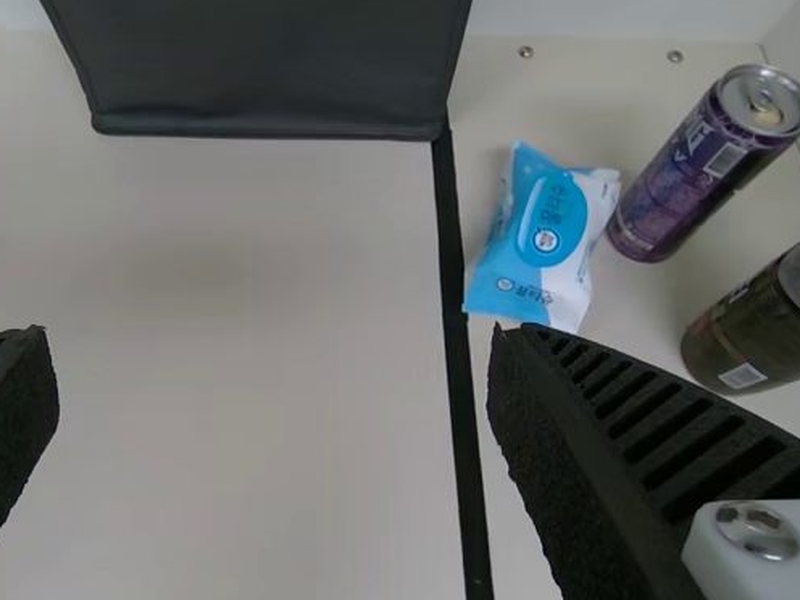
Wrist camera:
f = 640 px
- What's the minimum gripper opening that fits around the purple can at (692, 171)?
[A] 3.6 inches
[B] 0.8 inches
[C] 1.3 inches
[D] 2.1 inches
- D
